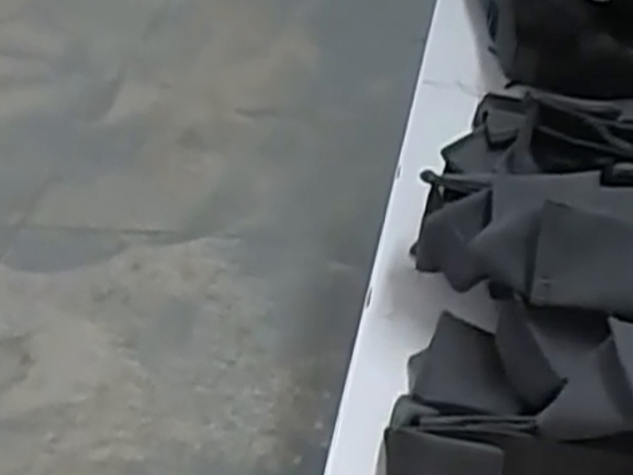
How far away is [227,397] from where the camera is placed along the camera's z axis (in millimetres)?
1594

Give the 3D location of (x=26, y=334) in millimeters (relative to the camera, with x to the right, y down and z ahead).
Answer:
(-516, 174, 1862)

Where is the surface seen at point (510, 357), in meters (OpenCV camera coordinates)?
(0.087, 0.054, 0.424)

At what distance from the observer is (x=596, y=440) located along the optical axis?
37.7 centimetres

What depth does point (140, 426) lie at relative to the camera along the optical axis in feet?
5.25

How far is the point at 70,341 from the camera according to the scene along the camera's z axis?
71.44 inches

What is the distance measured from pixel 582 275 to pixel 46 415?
1406 mm

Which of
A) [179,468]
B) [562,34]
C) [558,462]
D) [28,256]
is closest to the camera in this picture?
[558,462]

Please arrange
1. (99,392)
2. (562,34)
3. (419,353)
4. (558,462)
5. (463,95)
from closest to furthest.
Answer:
1. (558,462)
2. (419,353)
3. (562,34)
4. (463,95)
5. (99,392)

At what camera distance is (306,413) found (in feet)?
5.07

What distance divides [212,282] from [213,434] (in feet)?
1.34

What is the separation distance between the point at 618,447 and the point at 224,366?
1325 mm

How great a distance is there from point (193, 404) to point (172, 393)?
0.05m

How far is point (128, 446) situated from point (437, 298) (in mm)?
1155

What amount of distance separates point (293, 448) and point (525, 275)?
113.0 cm

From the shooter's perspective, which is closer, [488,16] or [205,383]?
[488,16]

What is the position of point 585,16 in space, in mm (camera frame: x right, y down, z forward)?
(177, -146, 613)

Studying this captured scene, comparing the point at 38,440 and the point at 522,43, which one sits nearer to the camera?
the point at 522,43

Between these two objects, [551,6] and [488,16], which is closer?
[551,6]

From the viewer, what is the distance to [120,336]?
5.900 ft

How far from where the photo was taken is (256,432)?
5.018 ft

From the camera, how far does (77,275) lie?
2035 millimetres

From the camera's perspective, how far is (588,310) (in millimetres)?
390
